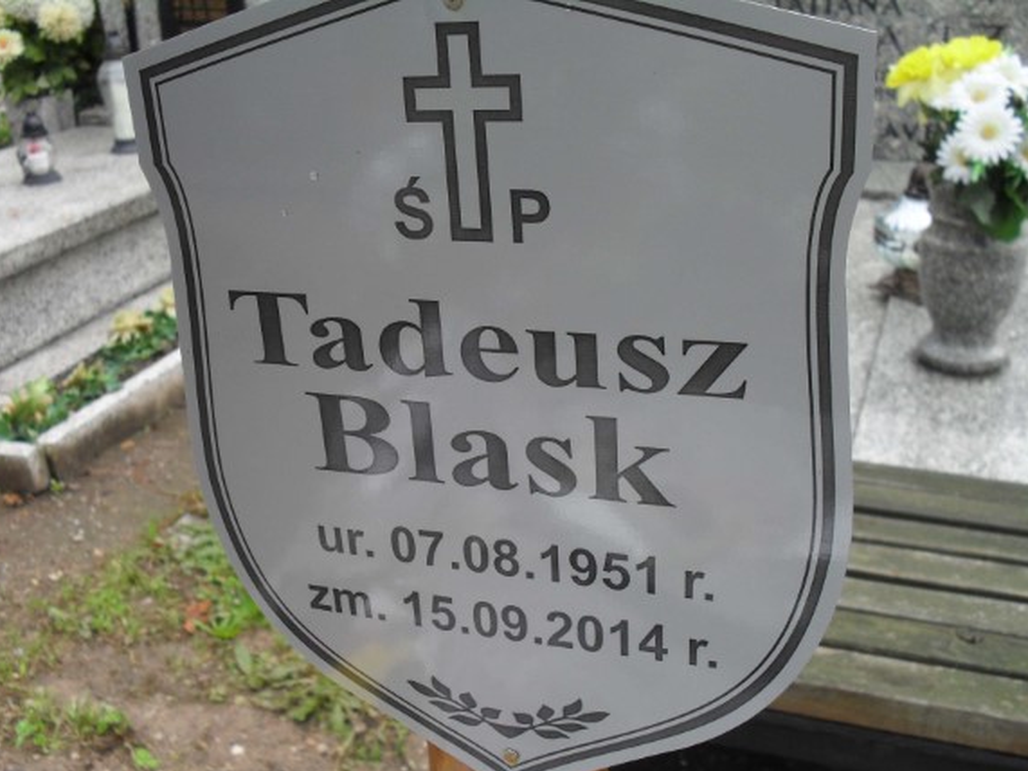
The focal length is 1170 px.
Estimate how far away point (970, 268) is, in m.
1.486
